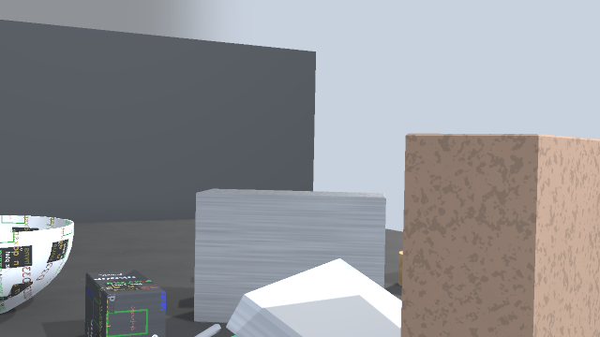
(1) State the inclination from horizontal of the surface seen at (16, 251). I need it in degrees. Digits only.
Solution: 82
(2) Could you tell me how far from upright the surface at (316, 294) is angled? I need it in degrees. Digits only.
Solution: 60
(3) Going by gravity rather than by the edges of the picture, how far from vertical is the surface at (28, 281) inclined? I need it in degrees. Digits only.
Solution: 35
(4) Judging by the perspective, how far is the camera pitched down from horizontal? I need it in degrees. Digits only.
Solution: 1
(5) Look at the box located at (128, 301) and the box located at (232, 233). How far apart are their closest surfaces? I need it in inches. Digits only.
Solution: 1.8
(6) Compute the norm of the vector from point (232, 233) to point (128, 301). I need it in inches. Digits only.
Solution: 5.0
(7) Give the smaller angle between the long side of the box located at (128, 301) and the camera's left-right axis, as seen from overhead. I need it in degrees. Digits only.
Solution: 65
